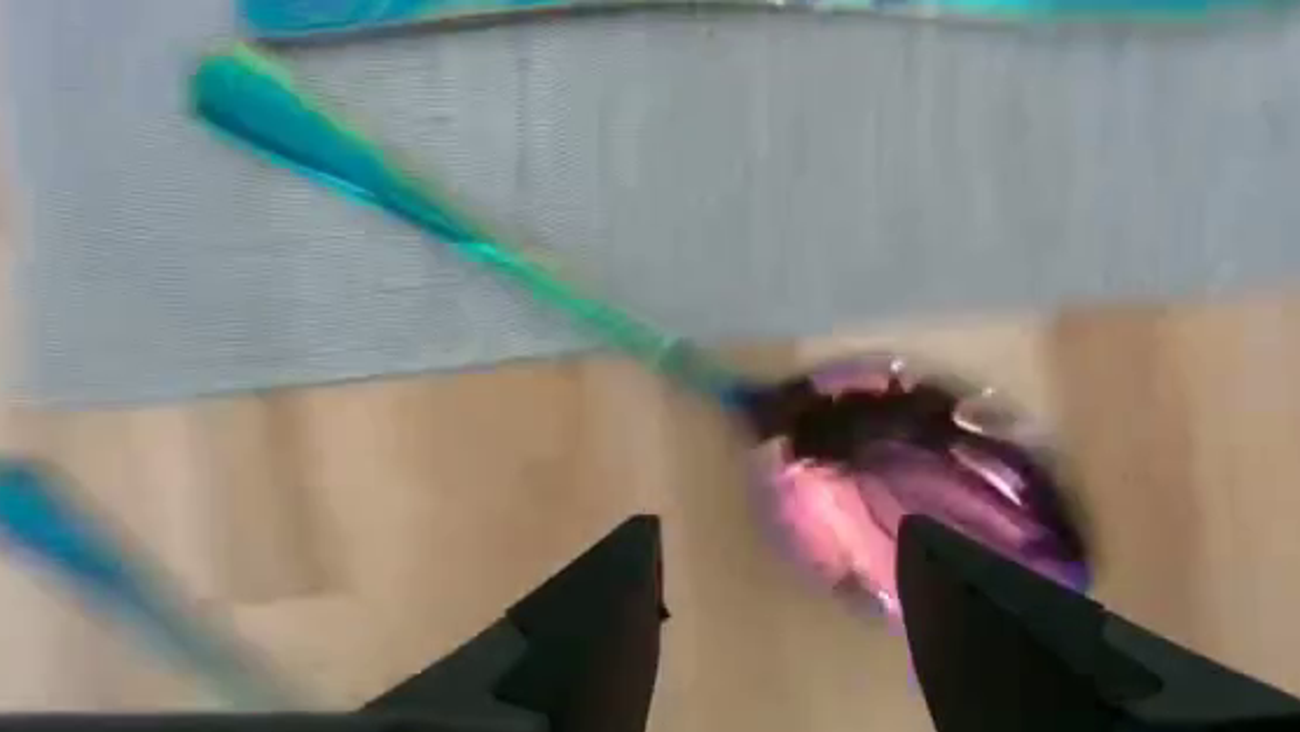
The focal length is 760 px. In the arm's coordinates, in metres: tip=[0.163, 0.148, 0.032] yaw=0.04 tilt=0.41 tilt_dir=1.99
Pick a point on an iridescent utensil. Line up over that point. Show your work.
Iridescent utensil: pixel (26, 510)
Where the gripper would land: (804, 521)
Error right in the picture ~ -0.178 m
Error up in the picture ~ -0.002 m
Picture right, in the arm's axes = (cos(yaw), sin(yaw)) = (cos(0.04), sin(0.04)) = (0.999, 0.040)
Picture up, in the arm's axes = (-sin(yaw), cos(yaw)) = (-0.040, 0.999)
Move = error right * picture right + error up * picture up = -0.178 * (0.999, 0.040) + (-0.002) * (-0.040, 0.999) = (-0.178, -0.009) m
Goal = tip + move = (0.163, 0.148) + (-0.178, -0.009) = (-0.015, 0.139) m
Length of the move = sqrt((-0.178)**2 + (-0.009)**2) = 0.178 m
Lined up before the move (within 0.02 m)? 0.178 >= 0.02, so no
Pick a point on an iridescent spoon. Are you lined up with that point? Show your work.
Iridescent spoon: pixel (889, 443)
Where the gripper would land: (804, 521)
Error right in the picture ~ 0.017 m
Error up in the picture ~ 0.015 m
Picture right, in the arm's axes = (cos(yaw), sin(yaw)) = (cos(0.04), sin(0.04)) = (0.999, 0.040)
Picture up, in the arm's axes = (-sin(yaw), cos(yaw)) = (-0.040, 0.999)
Move = error right * picture right + error up * picture up = 0.017 * (0.999, 0.040) + 0.015 * (-0.040, 0.999) = (0.016, 0.016) m
Goal = tip + move = (0.163, 0.148) + (0.016, 0.016) = (0.179, 0.164) m
Length of the move = sqrt(0.016**2 + 0.016**2) = 0.023 m
Lined up (within 0.02 m)? 0.023 >= 0.02, so no
